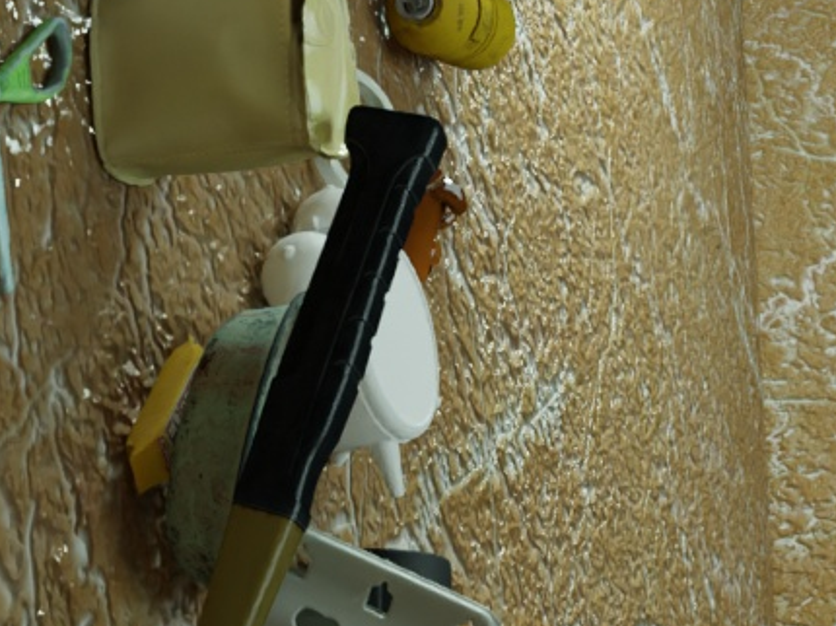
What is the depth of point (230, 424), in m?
0.85
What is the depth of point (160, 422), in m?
0.86
